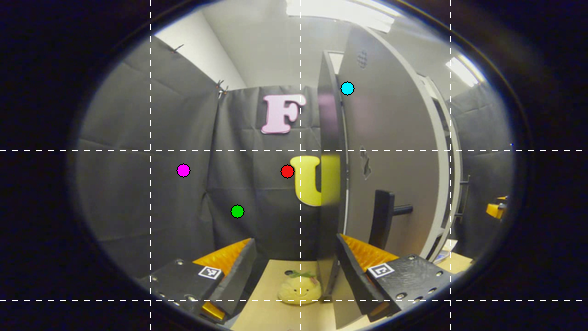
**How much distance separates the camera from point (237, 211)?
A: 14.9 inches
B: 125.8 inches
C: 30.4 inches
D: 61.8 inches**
C: 30.4 inches

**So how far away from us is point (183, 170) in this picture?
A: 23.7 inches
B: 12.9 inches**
A: 23.7 inches

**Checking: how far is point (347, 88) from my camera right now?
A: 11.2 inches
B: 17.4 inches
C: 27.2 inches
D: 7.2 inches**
A: 11.2 inches

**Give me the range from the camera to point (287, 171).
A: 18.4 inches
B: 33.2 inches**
B: 33.2 inches

